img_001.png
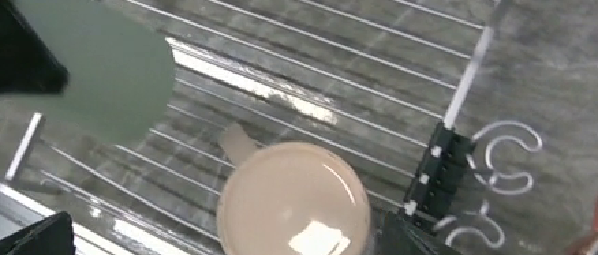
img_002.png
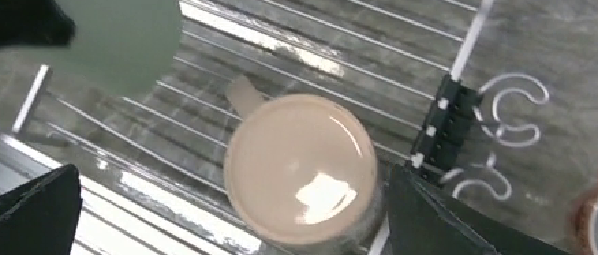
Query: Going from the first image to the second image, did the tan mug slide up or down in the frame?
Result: up
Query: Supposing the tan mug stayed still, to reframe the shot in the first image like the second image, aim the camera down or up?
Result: down
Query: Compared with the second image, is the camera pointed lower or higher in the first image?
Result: higher
